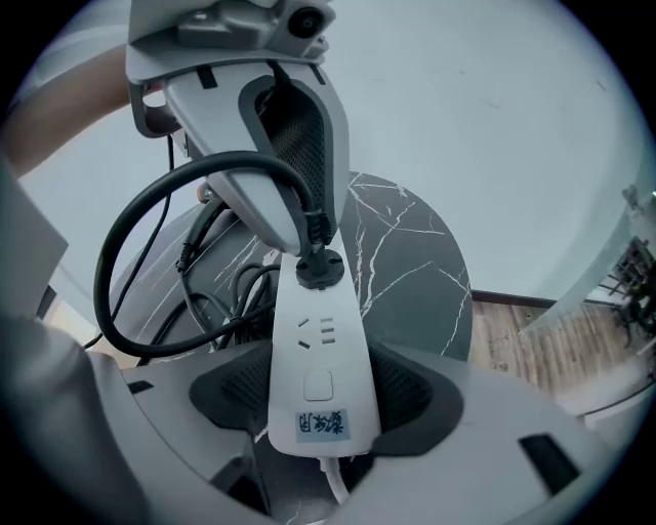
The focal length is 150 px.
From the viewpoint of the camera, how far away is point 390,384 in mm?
61

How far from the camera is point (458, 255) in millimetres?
155

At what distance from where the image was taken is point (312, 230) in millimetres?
84

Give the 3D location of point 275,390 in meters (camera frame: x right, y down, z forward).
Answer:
(-0.029, 0.068, 0.068)

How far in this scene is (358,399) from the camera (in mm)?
63

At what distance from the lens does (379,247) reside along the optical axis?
0.178 metres

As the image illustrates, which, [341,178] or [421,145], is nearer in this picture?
[341,178]

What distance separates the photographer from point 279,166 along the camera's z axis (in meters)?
0.058

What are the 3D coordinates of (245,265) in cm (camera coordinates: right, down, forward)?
(-10.2, 0.0, 17.8)

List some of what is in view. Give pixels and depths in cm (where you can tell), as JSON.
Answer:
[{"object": "black plug", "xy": [320, 268], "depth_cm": 9.9}, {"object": "white power strip", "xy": [320, 379], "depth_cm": 7.1}, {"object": "black cord", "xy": [124, 217]}]

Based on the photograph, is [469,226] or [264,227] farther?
[469,226]

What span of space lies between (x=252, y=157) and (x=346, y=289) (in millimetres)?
93

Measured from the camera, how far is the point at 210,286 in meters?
0.163

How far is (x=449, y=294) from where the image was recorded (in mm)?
125

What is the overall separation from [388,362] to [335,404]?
0.113ft

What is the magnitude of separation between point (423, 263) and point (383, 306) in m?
0.074

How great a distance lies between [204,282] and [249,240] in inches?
3.44

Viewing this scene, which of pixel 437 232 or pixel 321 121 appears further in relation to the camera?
pixel 437 232
